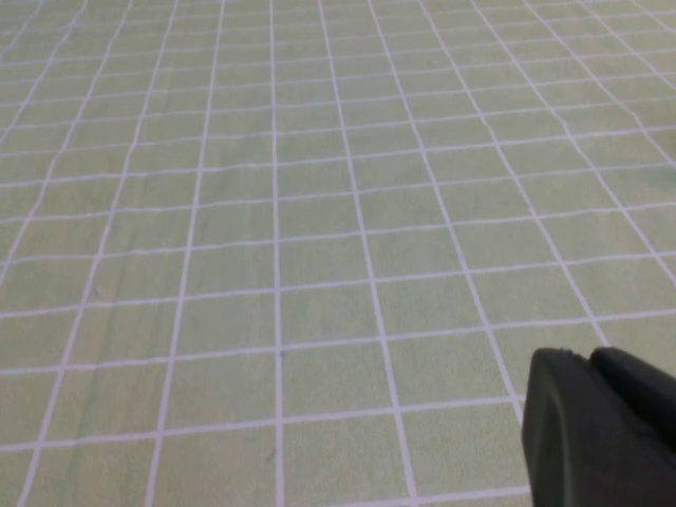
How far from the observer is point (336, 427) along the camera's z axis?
276 millimetres

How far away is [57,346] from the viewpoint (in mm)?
316

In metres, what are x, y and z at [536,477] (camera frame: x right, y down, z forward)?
(0.021, 0.023, 0.068)

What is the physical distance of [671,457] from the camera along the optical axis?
0.245ft

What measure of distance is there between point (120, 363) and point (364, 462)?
0.127m

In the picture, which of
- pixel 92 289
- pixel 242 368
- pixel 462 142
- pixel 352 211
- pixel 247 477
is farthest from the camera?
pixel 462 142

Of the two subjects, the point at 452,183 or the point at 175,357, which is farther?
the point at 452,183

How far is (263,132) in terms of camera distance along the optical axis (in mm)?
465

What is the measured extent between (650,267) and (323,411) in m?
0.188

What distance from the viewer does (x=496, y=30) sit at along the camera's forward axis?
586 millimetres

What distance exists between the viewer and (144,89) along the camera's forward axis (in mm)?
524

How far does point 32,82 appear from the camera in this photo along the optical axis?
1.776 ft

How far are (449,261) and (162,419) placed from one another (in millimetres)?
170

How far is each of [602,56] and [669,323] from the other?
0.309 metres

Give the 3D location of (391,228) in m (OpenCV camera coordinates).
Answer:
(0.033, -0.020, 0.374)

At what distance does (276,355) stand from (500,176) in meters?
0.194

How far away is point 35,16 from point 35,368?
0.493 m

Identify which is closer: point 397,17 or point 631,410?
point 631,410

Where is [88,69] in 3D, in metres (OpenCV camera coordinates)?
(-0.213, -0.167, 0.557)

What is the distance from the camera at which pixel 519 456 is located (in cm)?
26.2

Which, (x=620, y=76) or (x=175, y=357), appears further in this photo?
(x=620, y=76)

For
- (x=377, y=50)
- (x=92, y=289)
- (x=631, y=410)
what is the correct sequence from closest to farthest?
(x=631, y=410), (x=92, y=289), (x=377, y=50)

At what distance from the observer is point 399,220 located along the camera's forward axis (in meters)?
0.379
